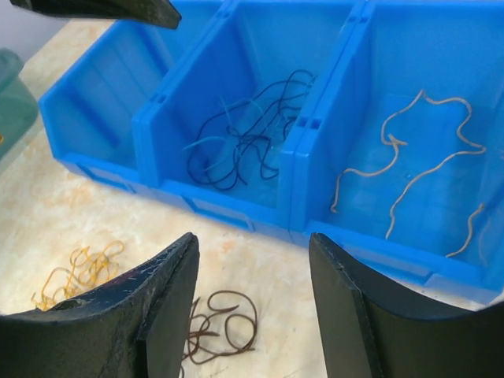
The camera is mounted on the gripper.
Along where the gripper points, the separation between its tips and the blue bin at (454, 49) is 236 mm.
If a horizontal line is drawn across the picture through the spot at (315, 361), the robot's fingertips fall above it.
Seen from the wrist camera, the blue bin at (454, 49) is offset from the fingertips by 190 mm right.
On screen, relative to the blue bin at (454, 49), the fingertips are lower.
